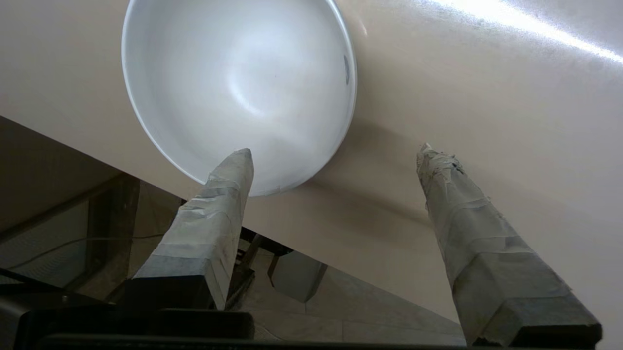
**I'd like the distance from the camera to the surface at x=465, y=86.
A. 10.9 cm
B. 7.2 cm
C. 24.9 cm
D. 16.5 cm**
D. 16.5 cm

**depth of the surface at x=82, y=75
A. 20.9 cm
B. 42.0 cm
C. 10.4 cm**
A. 20.9 cm

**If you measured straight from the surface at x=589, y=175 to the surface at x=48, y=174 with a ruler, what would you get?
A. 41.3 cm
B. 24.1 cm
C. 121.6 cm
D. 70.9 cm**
C. 121.6 cm

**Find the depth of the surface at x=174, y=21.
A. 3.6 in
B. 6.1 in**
B. 6.1 in

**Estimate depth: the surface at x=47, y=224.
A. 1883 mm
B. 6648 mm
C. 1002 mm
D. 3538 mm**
C. 1002 mm

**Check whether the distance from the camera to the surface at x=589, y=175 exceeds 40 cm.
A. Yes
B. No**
B. No

